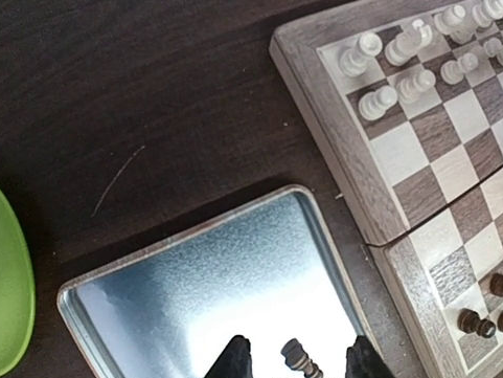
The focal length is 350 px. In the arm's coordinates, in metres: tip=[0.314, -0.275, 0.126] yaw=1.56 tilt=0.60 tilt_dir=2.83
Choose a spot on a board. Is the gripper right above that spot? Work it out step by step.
Board: pixel (402, 164)
Going straight down, the gripper lands at: (261, 283)
Offset right in the picture ≈ 0.080 m
Offset up in the picture ≈ 0.072 m
Picture right, in the arm's axes = (cos(yaw), sin(yaw)) = (cos(1.56), sin(1.56)) = (0.011, 1.000)
Picture up, in the arm's axes = (-sin(yaw), cos(yaw)) = (-1.000, 0.011)
Move = offset right × picture right + offset up × picture up = 0.080 × (0.011, 1.000) + 0.072 × (-1.000, 0.011) = (-0.071, 0.081) m
New position = tip + move = (0.314, -0.275) + (-0.071, 0.081) = (0.243, -0.194) m
Length of the move = √((-0.071)² + 0.081²) = 0.108 m
Lined up (within 0.02 m)? 0.108 ≥ 0.02, so no
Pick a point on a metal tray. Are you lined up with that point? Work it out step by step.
Metal tray: pixel (257, 273)
Going straight down, the gripper lands at: (261, 283)
Offset right in the picture ≈ -0.002 m
Offset up in the picture ≈ 0.006 m
Picture right, in the arm's axes = (cos(yaw), sin(yaw)) = (cos(1.56), sin(1.56)) = (0.011, 1.000)
Picture up, in the arm's axes = (-sin(yaw), cos(yaw)) = (-1.000, 0.011)
Move = offset right × picture right + offset up × picture up = -0.002 × (0.011, 1.000) + 0.006 × (-1.000, 0.011) = (-0.006, -0.002) m
New position = tip + move = (0.314, -0.275) + (-0.006, -0.002) = (0.308, -0.277) m
Length of the move = √((-0.006)² + (-0.002)²) = 0.006 m
Lined up (within 0.02 m)? 0.006 < 0.02, so yes
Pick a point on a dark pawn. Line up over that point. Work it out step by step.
Dark pawn: pixel (471, 324)
Going straight down, the gripper lands at: (261, 283)
Offset right in the picture ≈ 0.130 m
Offset up in the picture ≈ -0.031 m
Picture right, in the arm's axes = (cos(yaw), sin(yaw)) = (cos(1.56), sin(1.56)) = (0.011, 1.000)
Picture up, in the arm's axes = (-sin(yaw), cos(yaw)) = (-1.000, 0.011)
Move = offset right × picture right + offset up × picture up = 0.130 × (0.011, 1.000) + (-0.031) × (-1.000, 0.011) = (0.032, 0.130) m
New position = tip + move = (0.314, -0.275) + (0.032, 0.130) = (0.346, -0.145) m
Length of the move = √(0.032² + 0.130²) = 0.134 m
Lined up to begin with (within 0.02 m)? 0.134 ≥ 0.02, so no
